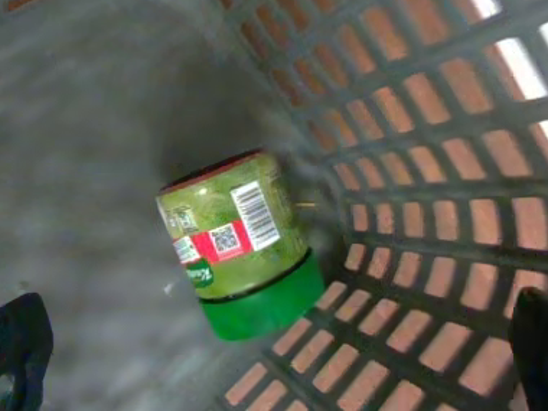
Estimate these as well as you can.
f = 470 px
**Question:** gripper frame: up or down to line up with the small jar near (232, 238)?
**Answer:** Down.

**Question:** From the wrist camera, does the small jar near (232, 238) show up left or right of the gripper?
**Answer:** left

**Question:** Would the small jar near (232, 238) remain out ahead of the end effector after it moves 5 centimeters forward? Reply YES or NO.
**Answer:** YES.

